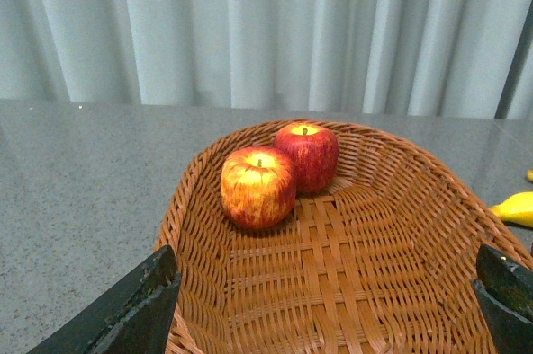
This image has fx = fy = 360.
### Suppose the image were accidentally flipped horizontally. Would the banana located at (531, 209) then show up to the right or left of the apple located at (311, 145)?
left

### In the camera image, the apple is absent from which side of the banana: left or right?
right

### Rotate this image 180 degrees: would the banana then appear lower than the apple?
no

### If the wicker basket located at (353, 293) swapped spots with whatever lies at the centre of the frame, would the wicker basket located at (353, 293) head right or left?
left

